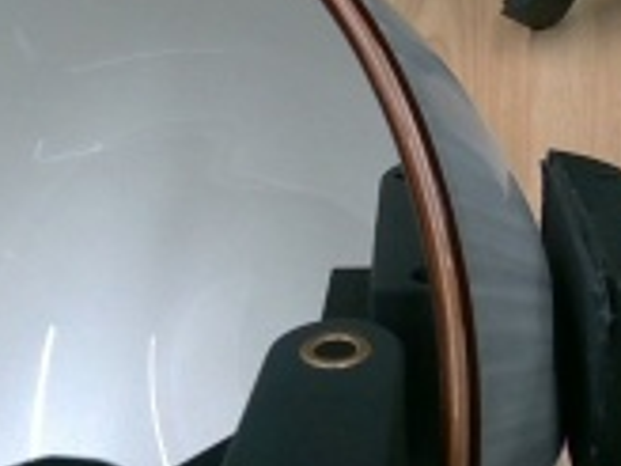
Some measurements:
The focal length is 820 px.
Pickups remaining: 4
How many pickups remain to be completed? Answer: 4 pickups
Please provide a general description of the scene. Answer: A large, glossy grey round object with a brown rim fills much of the view, resting above a light wood-grain surface. Dark gripper parts are positioned on both sides of its rim. Bright reflections appear on its smooth surface.
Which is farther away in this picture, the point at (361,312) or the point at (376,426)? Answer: The point at (361,312).
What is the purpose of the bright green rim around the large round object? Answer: The rim is brown, not green.
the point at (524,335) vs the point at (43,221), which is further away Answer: The point at (43,221).
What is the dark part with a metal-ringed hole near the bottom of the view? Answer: Part of the gripper.
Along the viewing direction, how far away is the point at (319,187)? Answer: 15.8 cm.
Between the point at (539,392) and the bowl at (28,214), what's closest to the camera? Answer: The point at (539,392).
